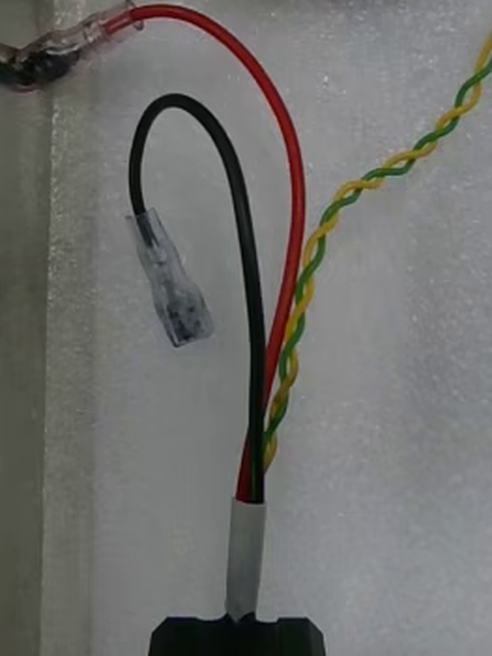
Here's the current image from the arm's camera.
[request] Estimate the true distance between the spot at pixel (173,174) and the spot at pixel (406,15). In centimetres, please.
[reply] About 4.5 centimetres
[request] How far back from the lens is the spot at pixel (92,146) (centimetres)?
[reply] About 12.5 centimetres
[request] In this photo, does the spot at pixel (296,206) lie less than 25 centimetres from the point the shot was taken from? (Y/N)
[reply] Y
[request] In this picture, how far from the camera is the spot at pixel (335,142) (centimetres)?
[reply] About 11.7 centimetres
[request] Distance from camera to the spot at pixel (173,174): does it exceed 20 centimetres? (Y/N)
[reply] N
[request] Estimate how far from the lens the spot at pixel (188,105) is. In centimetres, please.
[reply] About 12.1 centimetres
